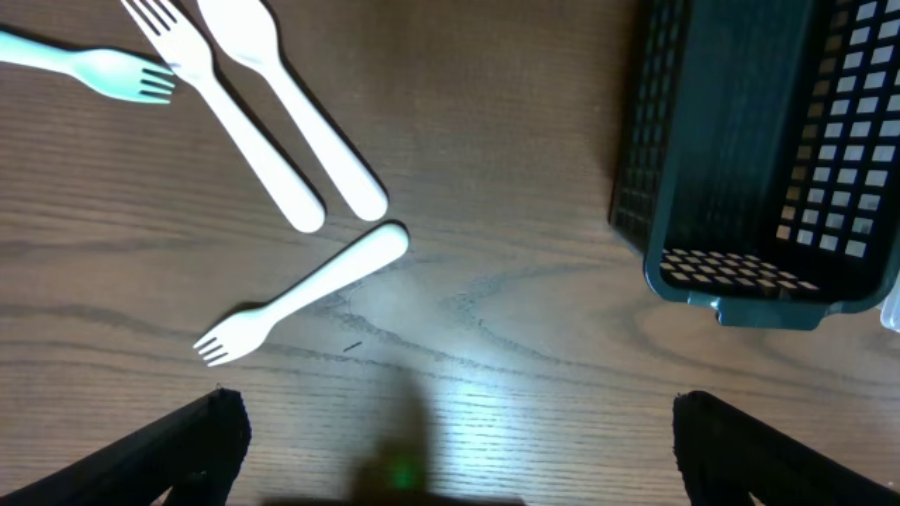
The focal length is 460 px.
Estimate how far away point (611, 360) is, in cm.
32.1
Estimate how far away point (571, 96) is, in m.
0.279
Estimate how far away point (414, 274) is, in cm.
29.8
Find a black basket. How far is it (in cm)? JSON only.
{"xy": [754, 205], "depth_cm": 29.6}
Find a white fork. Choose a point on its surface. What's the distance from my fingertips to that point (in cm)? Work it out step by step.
Where the fingertips would meet: at (449, 415), depth ≈ 9.5 cm
White fork: at (239, 335), depth ≈ 29.6 cm
Forward = object depth - fingertip depth = 29.6 - 9.5 = 20.1 cm
Right of the fingertips ≈ -13.8 cm
Down from the fingertips ≈ 1.9 cm
Straight-line distance = √(forward² + right² + down²) = √(20.1² + (-13.8)² + 1.9²) = 24.5 cm
